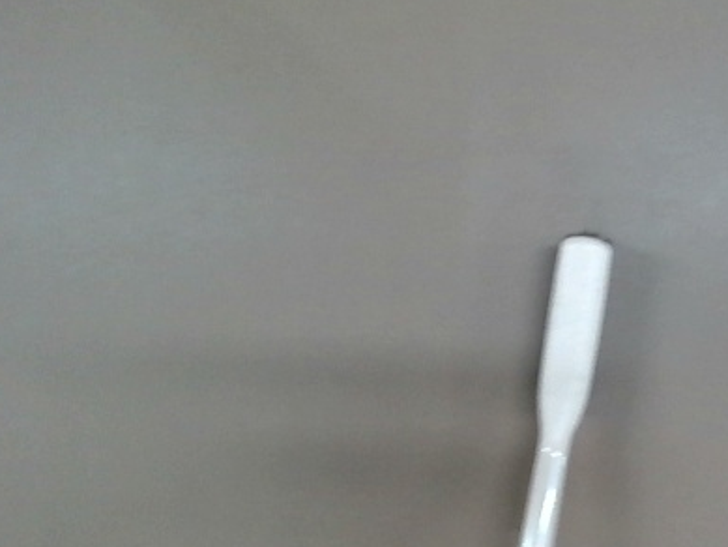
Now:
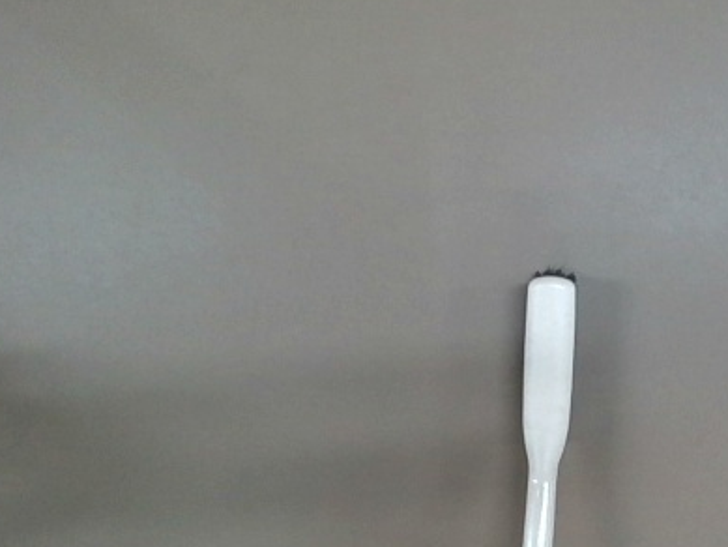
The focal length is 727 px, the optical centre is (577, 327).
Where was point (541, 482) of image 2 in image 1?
[552, 451]
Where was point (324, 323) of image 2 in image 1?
[343, 265]
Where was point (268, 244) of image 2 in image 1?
[294, 177]
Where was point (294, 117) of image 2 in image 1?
[336, 47]
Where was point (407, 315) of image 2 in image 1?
[430, 266]
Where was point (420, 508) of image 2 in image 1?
[421, 469]
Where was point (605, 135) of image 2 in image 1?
[657, 99]
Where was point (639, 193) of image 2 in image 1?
[686, 163]
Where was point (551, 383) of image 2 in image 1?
[574, 349]
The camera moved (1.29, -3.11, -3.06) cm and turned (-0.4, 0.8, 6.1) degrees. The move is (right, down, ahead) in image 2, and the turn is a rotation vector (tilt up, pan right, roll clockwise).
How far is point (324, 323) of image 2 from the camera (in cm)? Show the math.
In image 1: (343, 265)
Lens distortion: small
With the camera's turn undone = (343, 265) rotated by (0.4, -0.8, -6.1) degrees = (326, 285)
Shift in y = 285 - 323 = -38 px
Pixels from centre = 285 - 327 = -42 px
Depth = (focal length * move down - pixels from centre * move ahead) / shift = (727 * (-3.11) - (-42) * (-3.06)) / (-38) = (-2260.97 - 128.52) / (-38) = -2389.49 / (-38) = 62.9 cm
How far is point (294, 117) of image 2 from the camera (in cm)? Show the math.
In image 1: (336, 47)
Lens distortion: small
With the camera's turn undone = (336, 47) rotated by (0.4, -0.8, -6.1) degrees = (295, 68)
Shift in y = 68 - 117 = -49 px
Pixels from centre = 68 - 327 = -259 px
Depth = (focal length * move down - pixels from centre * move ahead) / shift = (727 * (-3.11) - (-259) * (-3.06)) / (-49) = (-2260.97 - 792.54) / (-49) = -3053.51 / (-49) = 62.3 cm
